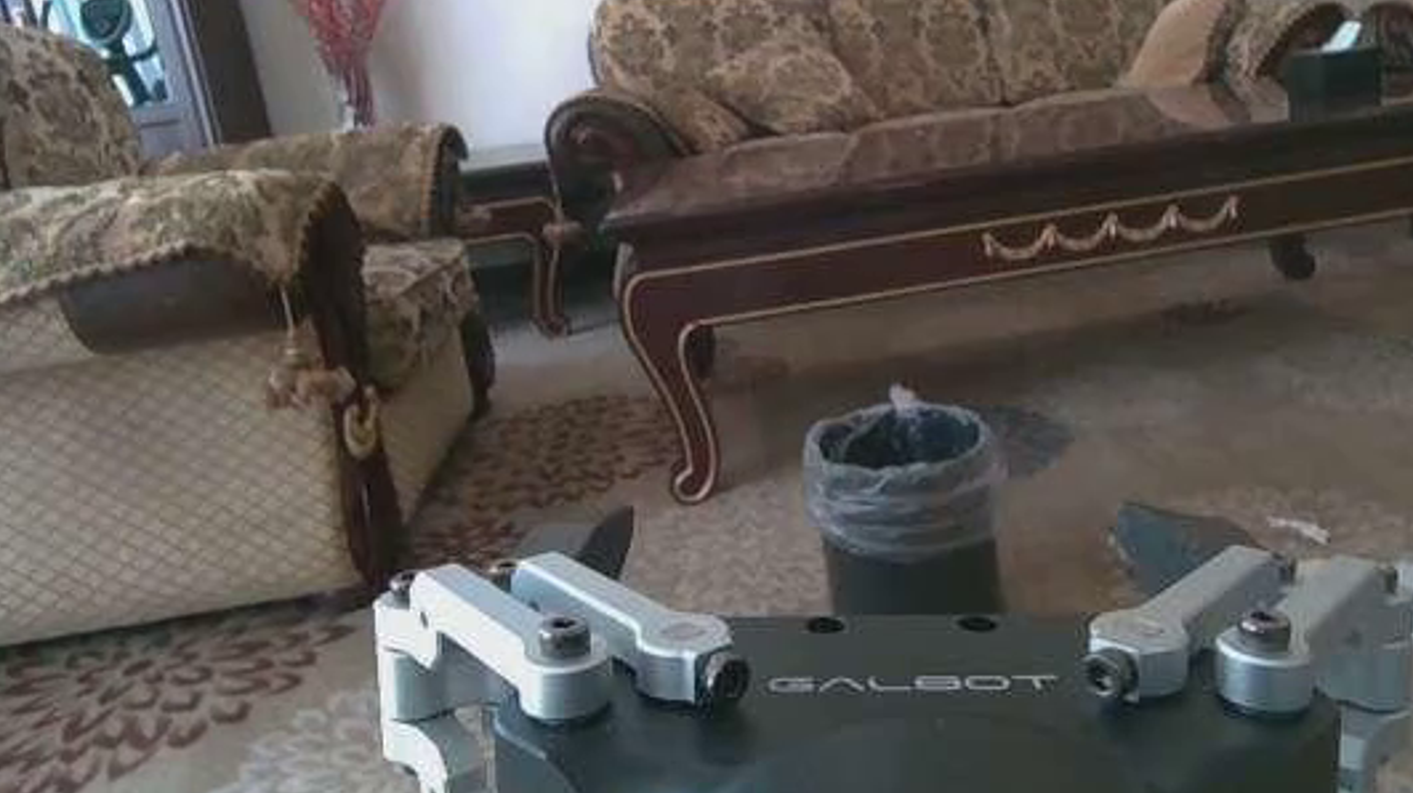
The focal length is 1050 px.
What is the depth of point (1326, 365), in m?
2.036
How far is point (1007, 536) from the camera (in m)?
1.546
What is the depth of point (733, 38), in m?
3.343
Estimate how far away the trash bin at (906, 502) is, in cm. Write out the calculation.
True size ≈ 21.7 cm
Edge pixels: (807, 502), (993, 502)
Apparent size = 993 - 807 = 186 px
Distance from the camera = focal length * true size / apparent size = 1050 * 21.7 / 186 = 122.5 cm
